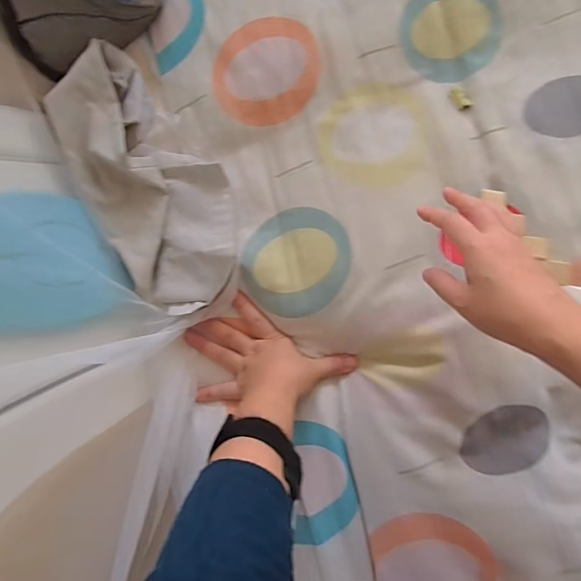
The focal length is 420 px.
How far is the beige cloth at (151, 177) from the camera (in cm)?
45.6
